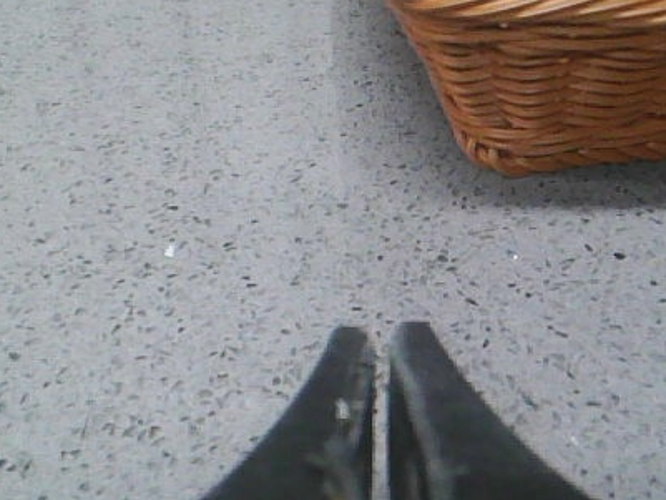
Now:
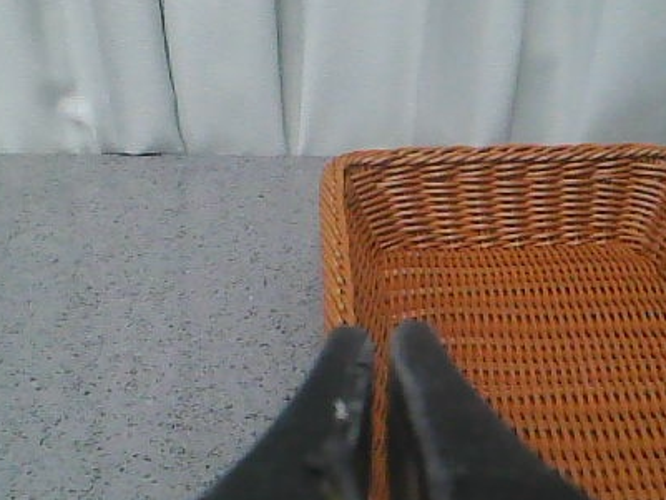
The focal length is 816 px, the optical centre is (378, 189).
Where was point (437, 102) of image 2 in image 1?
out of view
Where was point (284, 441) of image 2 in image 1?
on the gripper
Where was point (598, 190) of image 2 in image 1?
out of view
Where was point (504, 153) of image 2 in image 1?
out of view
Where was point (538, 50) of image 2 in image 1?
out of view
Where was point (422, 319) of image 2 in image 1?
out of view
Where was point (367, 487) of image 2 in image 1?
on the gripper
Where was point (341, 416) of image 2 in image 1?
on the gripper
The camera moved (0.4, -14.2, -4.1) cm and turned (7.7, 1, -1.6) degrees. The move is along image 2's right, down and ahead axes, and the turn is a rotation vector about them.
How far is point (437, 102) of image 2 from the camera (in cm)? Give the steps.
Match in image 1: out of view, so can't triangulate
Depth ≈ 63.4 cm
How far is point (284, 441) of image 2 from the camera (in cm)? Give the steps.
Match in image 1: it moves with the camera, so can't triangulate
Depth ≈ 7.8 cm
